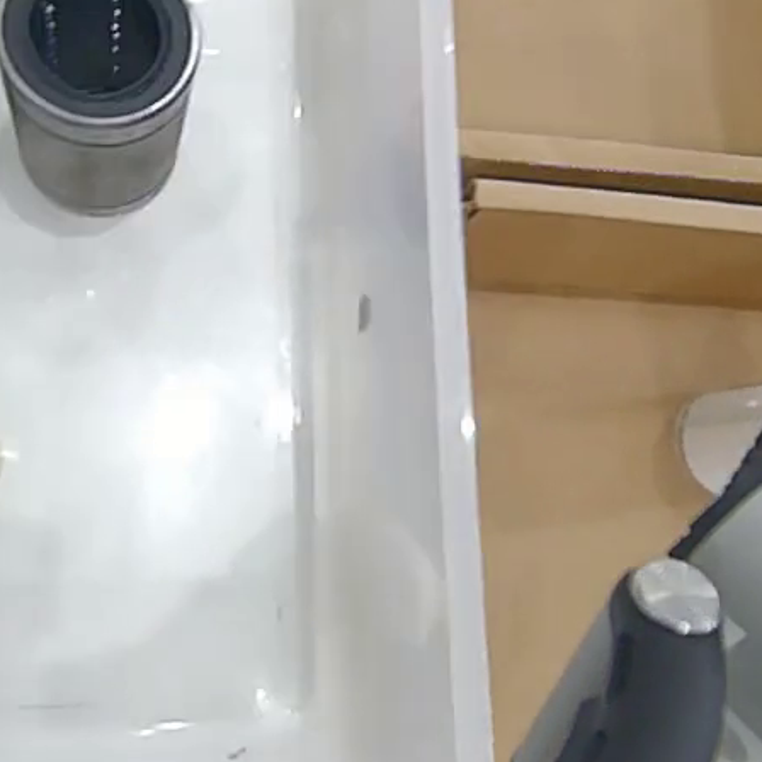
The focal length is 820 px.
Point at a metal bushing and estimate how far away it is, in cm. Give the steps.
Position in the image: (97, 43)
Endpoints: (8, 99), (198, 56)
Span in pixels = sqrt((198 - 8)**2 + (99 - 56)**2) = 195 px
Actual span ~ 4.8 cm
Depth = focal length * actual span / span in pixels = 820 * 4.8 / 195 = 20.2 cm
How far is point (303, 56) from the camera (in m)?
0.29
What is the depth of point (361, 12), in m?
0.24
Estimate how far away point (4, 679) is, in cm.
24.3
